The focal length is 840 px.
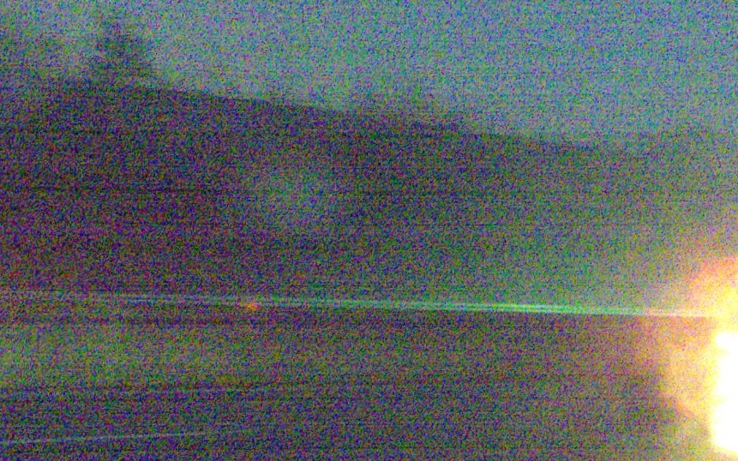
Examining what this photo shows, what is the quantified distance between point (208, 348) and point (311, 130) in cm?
3788

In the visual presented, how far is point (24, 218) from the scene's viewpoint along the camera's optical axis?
40.4 meters

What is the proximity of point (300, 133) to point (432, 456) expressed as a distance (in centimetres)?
4467

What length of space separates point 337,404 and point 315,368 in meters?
3.69

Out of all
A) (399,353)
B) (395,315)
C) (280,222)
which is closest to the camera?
(399,353)

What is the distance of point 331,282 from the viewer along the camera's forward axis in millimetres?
42753

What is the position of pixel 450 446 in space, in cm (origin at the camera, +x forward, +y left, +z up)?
(819, -81, -205)

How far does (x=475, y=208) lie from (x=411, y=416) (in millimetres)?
38382

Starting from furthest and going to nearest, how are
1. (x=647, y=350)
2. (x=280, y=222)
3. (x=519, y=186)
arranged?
(x=519, y=186), (x=280, y=222), (x=647, y=350)

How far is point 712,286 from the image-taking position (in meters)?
4.25

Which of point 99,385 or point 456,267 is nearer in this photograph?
point 99,385

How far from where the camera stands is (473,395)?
12.2 m

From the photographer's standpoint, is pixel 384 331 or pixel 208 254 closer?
pixel 384 331

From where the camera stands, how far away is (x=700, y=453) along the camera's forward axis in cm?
412

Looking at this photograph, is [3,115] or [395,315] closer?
[395,315]

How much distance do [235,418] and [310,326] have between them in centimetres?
530

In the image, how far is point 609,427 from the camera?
15.4 feet

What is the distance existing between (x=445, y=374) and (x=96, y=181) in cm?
3060

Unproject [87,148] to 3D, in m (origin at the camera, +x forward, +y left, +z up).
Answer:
(47.81, 14.75, 4.06)

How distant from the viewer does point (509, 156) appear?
52.2m

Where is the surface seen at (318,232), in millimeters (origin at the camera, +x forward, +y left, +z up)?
(46259, 2607, -150)

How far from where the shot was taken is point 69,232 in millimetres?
41210

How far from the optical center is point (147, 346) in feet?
46.1
